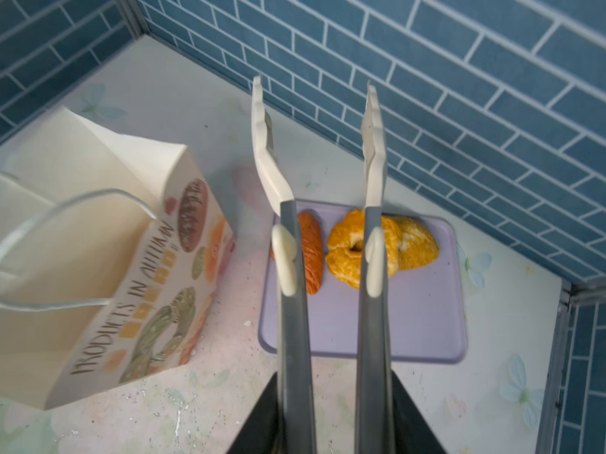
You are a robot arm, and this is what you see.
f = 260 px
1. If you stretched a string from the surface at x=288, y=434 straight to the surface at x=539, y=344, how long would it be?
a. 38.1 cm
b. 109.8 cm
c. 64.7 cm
c
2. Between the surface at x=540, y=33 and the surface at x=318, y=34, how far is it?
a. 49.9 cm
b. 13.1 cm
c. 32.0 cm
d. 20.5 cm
c
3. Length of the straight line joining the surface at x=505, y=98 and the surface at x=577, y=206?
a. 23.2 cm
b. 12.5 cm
a
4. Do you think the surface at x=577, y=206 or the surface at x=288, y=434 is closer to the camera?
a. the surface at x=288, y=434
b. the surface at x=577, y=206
a
